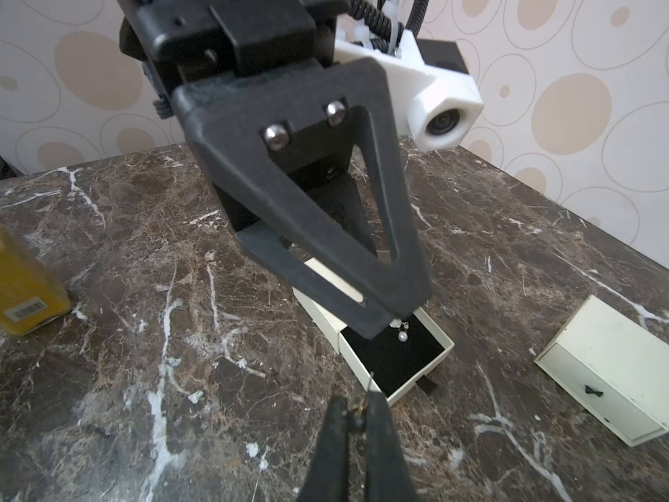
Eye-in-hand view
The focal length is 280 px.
1. Q: distance between the pearl earring at (402, 335) and the point at (141, 160)? (Unit: millimeters) Number only.
492
2. How far off is the point at (511, 113) from whoever took this picture? (Unit: millimeters) Number only.
465
3. Compare the pearl earring at (402, 335) with the point at (578, 61): which one is closer to the camera?
pearl earring at (402, 335)
